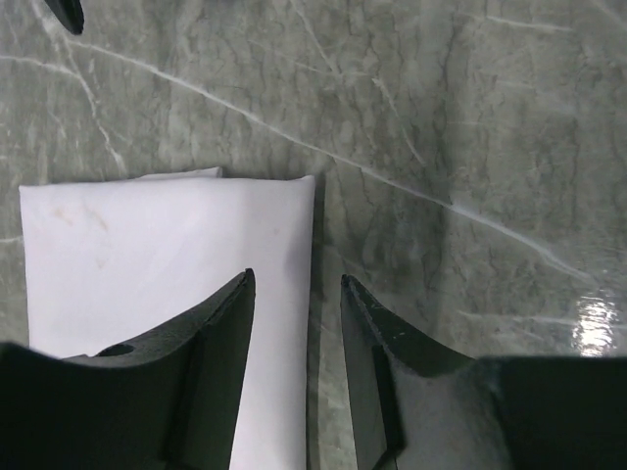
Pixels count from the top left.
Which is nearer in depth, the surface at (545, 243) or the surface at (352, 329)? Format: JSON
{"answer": "surface at (352, 329)"}
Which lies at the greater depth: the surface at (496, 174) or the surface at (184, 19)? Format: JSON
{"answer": "surface at (184, 19)"}
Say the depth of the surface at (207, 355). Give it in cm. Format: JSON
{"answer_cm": 8.5}
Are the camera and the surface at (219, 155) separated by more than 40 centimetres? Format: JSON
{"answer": false}
